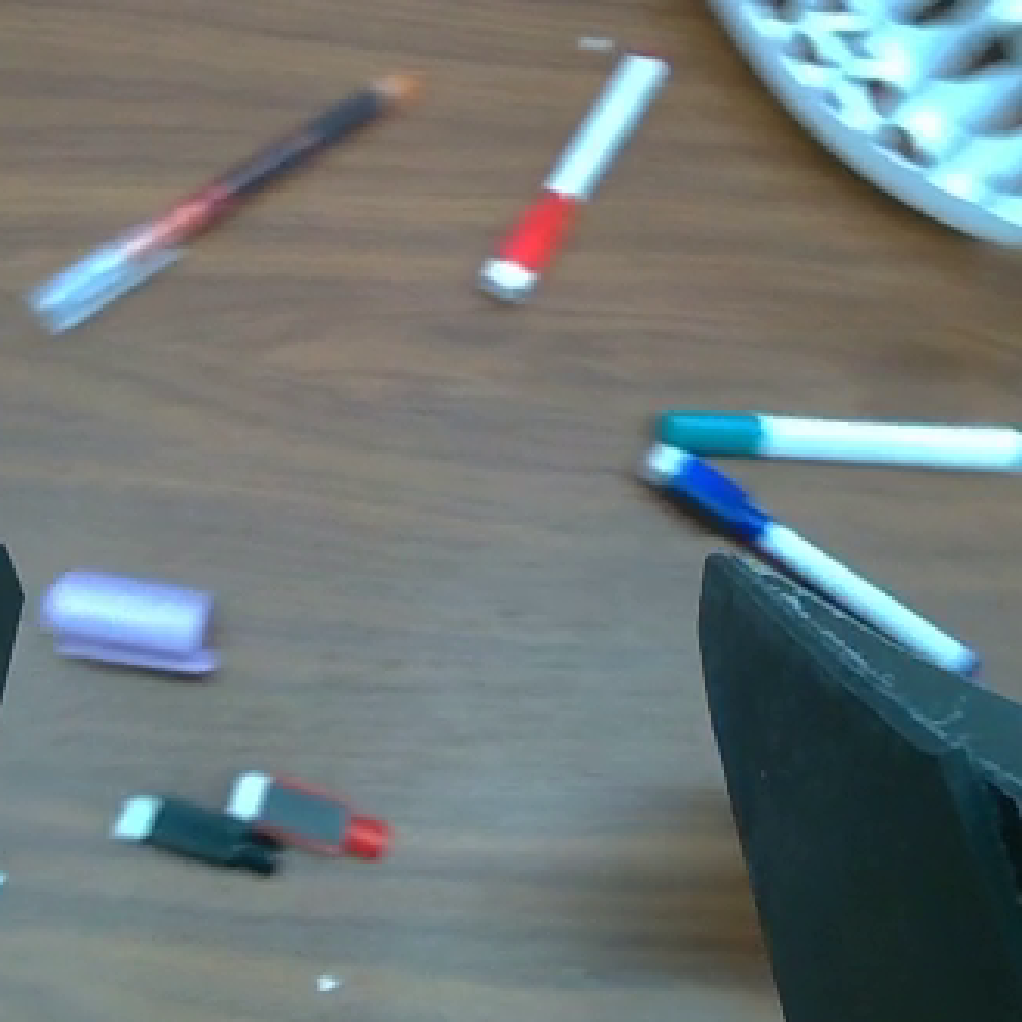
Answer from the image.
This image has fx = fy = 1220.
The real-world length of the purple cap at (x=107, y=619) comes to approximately 4.2 cm.
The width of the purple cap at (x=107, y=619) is 2.1 cm.
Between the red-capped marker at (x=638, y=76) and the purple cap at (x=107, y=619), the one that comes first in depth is the purple cap.
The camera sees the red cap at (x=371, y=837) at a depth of 30.6 cm.
